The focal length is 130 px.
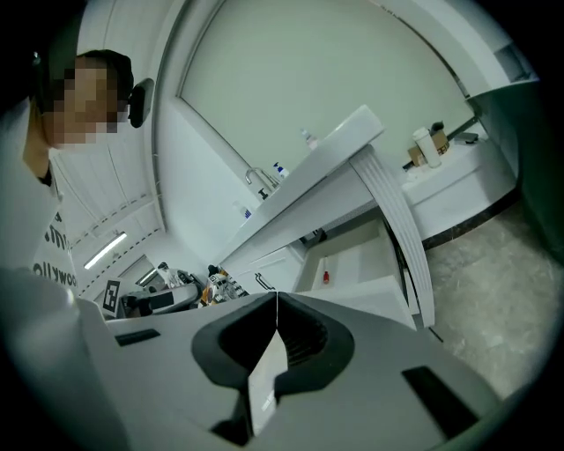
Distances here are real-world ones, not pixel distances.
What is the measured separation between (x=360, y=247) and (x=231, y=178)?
103.6 cm

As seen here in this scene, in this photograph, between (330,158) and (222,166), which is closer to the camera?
(330,158)

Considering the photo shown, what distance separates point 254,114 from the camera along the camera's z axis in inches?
32.51

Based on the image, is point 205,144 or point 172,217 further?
point 172,217

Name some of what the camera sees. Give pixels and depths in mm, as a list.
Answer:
- drawer [362,264]: 306 mm

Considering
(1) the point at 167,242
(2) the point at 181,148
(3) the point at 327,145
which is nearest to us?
(3) the point at 327,145

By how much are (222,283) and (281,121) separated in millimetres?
1423

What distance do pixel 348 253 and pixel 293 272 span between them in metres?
0.216

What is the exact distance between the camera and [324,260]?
0.440 meters

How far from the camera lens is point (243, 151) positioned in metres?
1.058

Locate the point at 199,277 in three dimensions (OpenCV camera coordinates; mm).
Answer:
(-2498, 1568, 3650)

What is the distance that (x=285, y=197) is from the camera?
0.907 feet

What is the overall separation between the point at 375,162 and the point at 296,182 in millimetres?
149

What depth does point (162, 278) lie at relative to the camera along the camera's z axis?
3.125 m

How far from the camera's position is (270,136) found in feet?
2.889

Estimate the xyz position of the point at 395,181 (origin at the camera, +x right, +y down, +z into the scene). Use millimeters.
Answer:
(207, -82, 188)

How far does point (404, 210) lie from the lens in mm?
202

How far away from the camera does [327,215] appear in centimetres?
29.6
